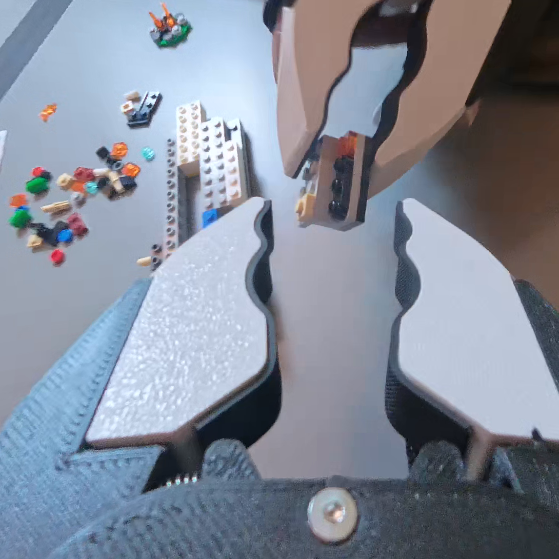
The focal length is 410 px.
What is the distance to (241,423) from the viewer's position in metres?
0.07

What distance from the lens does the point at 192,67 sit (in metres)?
0.30

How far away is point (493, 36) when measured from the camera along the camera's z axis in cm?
13.0

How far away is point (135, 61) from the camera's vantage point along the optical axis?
0.32 meters

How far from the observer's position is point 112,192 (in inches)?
10.80

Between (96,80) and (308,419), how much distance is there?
0.30 meters

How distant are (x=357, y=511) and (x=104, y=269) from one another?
233mm

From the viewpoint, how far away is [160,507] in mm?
56

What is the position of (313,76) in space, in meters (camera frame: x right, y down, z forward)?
(0.012, -0.069, 0.132)

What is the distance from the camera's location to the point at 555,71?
191 mm

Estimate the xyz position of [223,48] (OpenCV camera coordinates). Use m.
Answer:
(-0.040, -0.174, 0.298)

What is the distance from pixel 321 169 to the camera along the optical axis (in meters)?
0.14

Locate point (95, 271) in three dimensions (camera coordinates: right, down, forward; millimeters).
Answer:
(-104, -8, 258)

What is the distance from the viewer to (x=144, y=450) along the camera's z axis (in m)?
0.07
